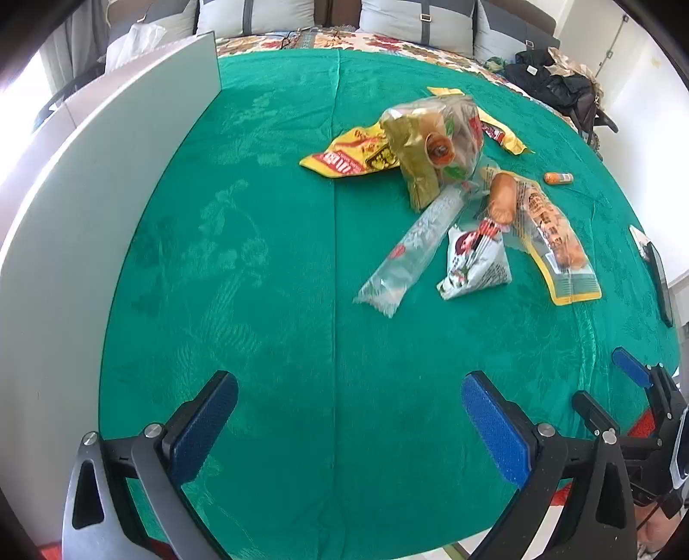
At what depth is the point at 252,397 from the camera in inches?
5.03

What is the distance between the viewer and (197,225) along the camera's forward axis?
16.6 centimetres

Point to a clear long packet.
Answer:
[414, 246]

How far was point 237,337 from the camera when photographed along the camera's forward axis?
139 millimetres

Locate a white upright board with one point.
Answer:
(86, 181)

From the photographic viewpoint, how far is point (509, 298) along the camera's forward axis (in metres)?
0.168

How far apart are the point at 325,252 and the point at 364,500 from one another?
0.488 ft

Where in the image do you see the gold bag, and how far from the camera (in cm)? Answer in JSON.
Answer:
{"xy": [435, 142], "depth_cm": 14.5}

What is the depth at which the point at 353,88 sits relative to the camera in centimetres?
27.4

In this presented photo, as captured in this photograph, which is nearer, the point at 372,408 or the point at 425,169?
the point at 372,408

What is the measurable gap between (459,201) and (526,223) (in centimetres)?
7.3

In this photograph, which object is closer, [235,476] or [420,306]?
[235,476]

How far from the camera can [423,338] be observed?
15.1cm

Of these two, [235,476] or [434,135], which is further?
[434,135]

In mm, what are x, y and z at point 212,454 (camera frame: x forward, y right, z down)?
(111, -74, 86)

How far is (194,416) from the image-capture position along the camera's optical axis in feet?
0.237

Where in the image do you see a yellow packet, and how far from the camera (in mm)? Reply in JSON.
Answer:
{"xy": [349, 157], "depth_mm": 190}

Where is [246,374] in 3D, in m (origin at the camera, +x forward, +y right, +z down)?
(0.132, -0.055, 0.042)

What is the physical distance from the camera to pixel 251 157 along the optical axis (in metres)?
0.198

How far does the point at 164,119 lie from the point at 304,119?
0.143 m

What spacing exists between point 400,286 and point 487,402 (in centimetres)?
8.5
